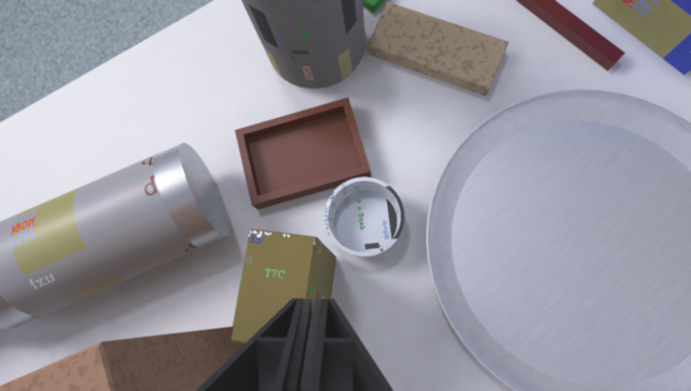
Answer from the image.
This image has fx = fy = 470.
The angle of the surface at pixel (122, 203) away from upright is 90°.
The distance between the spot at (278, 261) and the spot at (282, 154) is 4.4 inches.
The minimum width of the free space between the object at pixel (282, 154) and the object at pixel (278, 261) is 1.2 inches.
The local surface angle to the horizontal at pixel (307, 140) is 0°.
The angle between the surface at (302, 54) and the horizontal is 90°.
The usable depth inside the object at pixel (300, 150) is 0.4 inches.
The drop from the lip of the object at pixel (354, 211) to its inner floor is 0.7 inches.
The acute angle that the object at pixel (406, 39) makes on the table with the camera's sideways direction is 24°.
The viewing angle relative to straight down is 14°.
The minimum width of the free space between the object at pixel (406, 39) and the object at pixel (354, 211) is 3.3 inches.
